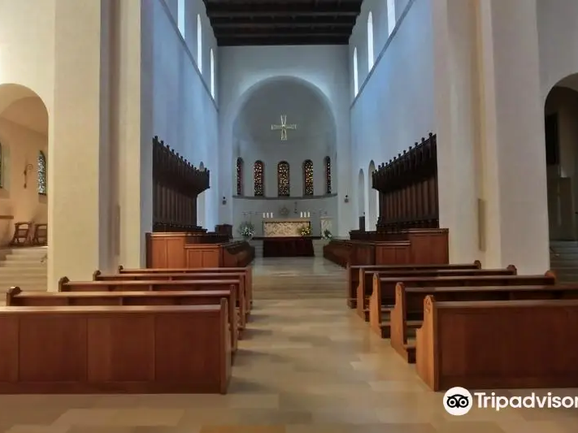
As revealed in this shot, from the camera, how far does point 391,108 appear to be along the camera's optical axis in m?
16.5

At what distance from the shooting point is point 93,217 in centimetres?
822

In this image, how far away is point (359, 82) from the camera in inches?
873

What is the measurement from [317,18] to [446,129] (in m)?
14.6

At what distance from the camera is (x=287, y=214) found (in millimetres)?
27268

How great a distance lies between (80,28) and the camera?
333 inches

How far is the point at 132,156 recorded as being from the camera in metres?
9.59

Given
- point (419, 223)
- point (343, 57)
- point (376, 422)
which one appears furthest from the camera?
point (343, 57)

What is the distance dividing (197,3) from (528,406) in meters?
18.7

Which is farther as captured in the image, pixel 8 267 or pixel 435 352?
pixel 8 267

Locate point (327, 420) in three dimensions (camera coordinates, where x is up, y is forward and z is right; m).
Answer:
(-1.45, 3.46, 0.27)

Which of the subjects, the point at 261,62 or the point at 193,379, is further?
the point at 261,62

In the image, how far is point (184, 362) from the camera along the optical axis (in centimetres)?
404

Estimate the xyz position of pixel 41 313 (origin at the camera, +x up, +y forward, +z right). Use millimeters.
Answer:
(-823, 4053, -2091)

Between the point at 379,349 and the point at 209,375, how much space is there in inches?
87.7

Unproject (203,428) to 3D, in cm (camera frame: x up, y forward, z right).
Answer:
(-144, 329, -58)

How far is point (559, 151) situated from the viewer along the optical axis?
1260 centimetres

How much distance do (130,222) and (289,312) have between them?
12.2 ft

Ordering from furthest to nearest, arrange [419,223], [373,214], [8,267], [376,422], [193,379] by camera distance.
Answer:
[373,214], [419,223], [8,267], [193,379], [376,422]

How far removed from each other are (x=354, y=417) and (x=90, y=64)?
7.55 m

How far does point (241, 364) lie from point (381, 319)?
228 centimetres

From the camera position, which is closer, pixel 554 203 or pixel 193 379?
pixel 193 379

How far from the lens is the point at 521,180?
8.28 meters
